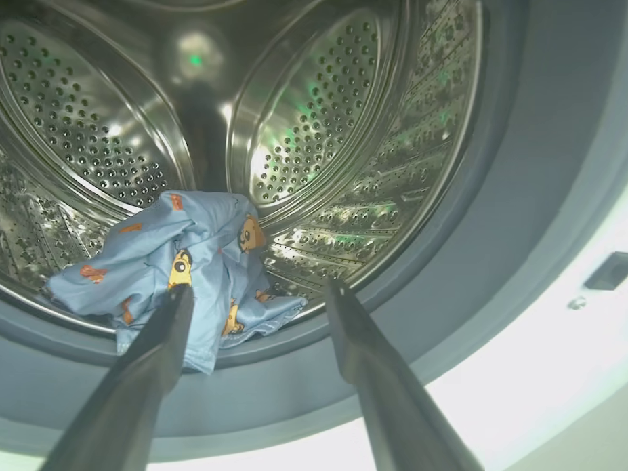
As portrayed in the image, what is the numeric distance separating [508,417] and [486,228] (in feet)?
0.46

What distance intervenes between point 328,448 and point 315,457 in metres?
0.01

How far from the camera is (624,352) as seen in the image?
190 millimetres

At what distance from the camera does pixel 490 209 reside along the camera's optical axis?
0.16 metres

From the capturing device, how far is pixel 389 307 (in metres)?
0.20

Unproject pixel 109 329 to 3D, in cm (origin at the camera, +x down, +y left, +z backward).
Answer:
(6.5, 13.9, -20.7)

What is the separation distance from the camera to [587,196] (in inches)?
4.82

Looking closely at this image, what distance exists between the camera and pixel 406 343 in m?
0.19

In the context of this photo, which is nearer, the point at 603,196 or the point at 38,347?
the point at 603,196

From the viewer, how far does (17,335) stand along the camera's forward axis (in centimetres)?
16.2

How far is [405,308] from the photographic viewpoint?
19.4 cm

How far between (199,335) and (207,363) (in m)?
0.02

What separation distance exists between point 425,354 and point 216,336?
12.5cm

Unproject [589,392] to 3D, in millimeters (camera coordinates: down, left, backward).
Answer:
(95, -166, -215)

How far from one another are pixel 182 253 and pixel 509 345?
0.20m

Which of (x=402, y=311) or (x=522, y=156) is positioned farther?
(x=402, y=311)

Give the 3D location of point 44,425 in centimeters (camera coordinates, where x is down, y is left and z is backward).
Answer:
(9.6, 13.5, -14.5)

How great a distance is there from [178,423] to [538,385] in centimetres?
21.5

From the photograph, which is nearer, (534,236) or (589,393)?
(534,236)

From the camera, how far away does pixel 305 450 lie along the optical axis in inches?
8.50

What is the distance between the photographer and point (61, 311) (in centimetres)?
19.9
